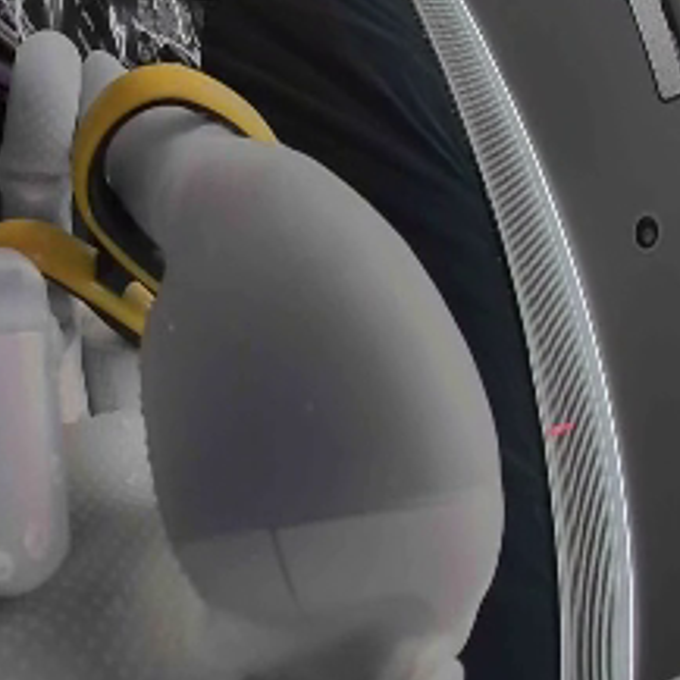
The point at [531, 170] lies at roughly 4.9 ft from the camera.
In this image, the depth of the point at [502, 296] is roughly 4.9 ft.
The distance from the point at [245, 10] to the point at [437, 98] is 2.9 ft.
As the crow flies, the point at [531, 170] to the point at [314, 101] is 2.8 ft.
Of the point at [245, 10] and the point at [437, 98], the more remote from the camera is the point at [437, 98].
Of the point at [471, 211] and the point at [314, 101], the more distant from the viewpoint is the point at [471, 211].
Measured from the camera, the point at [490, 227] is 5.2 ft away.
